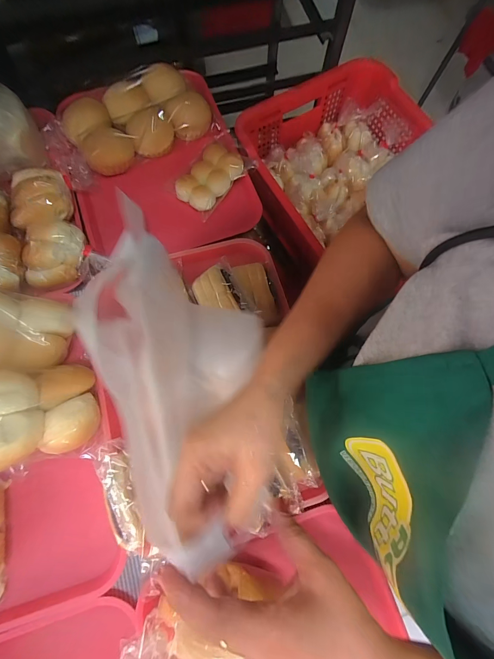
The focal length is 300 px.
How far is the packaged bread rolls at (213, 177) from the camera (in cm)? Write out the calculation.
Endpoints: (234, 147), (185, 203)
Actual size ≈ 13.8 cm
Apparent size = √((234 − 185)² + (203 − 147)²) = 74 px
Distance = focal length × actual size / apparent size = 300 × 13.8 / 74 = 55.9 cm
